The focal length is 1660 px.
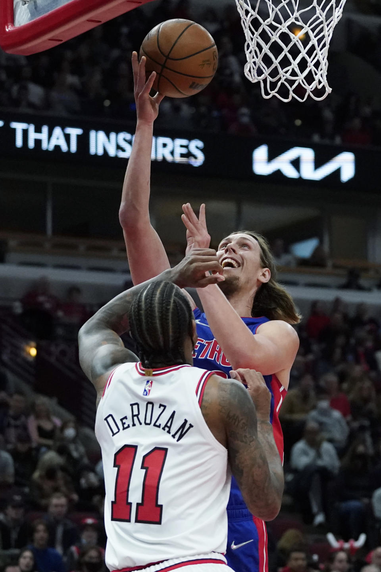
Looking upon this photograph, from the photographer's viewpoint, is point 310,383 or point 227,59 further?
point 227,59

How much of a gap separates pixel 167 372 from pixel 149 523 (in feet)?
1.56

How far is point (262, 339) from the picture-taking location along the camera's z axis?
671 centimetres

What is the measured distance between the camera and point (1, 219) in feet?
98.5

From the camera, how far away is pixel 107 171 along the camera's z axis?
30782 millimetres

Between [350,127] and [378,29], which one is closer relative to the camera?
[350,127]

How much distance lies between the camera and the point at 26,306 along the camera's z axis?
25.2 m

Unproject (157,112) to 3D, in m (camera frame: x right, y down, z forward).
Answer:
(-0.16, -0.82, 7.88)

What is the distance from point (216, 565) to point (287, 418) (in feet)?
53.0

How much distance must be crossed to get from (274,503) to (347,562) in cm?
1169

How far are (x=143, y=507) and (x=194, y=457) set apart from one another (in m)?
0.21

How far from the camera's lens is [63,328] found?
25.1 metres

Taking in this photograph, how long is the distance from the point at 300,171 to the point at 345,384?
3.51 m

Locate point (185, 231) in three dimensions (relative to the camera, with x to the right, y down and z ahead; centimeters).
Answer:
(-11, -107, 3267)

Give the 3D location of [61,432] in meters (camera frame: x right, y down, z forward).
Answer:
(-1.53, 1.73, 19.61)

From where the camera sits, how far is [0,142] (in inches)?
903

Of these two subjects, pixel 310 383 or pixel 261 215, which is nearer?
pixel 310 383

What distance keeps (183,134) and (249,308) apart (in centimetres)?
1738

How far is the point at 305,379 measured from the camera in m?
21.5

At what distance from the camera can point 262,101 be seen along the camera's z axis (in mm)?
29514

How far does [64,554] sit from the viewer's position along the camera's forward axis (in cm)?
1596

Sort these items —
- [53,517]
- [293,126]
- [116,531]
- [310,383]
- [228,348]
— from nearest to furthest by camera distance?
1. [116,531]
2. [228,348]
3. [53,517]
4. [310,383]
5. [293,126]

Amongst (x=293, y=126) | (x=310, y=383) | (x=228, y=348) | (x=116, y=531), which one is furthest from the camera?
(x=293, y=126)
